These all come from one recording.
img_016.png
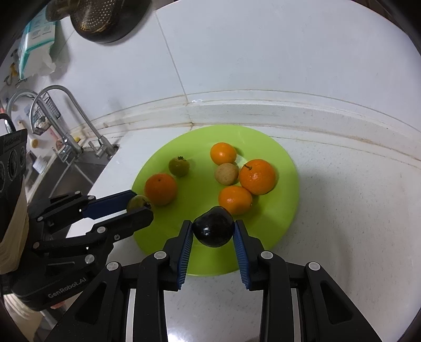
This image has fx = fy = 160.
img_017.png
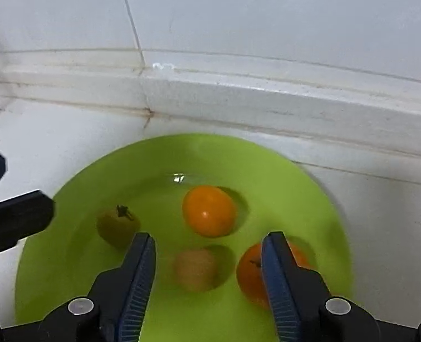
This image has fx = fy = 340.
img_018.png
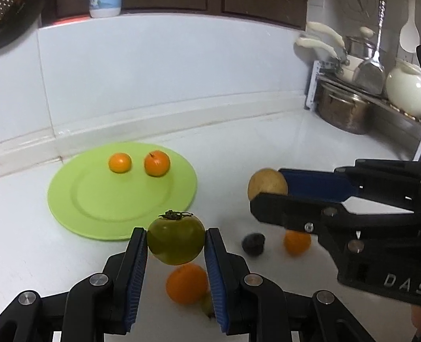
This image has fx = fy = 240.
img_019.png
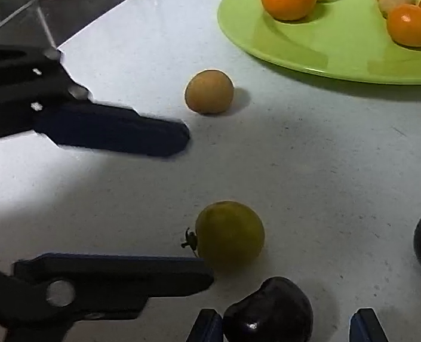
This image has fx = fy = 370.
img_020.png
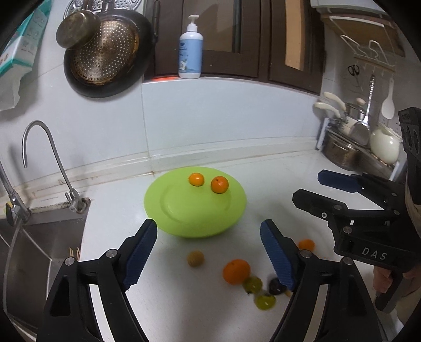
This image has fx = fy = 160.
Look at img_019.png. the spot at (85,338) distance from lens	14cm
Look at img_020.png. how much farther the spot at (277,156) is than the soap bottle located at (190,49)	25cm
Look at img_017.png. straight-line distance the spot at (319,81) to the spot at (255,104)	6cm
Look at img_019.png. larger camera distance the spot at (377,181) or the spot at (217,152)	The spot at (217,152)
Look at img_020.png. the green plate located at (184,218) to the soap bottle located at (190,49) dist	39cm
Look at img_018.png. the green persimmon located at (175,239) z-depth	11cm
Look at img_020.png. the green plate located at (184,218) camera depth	31cm
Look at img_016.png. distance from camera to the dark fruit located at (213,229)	11cm
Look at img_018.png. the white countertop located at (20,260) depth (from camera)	21cm
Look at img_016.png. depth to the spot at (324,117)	20cm
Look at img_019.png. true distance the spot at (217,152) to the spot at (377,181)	8cm
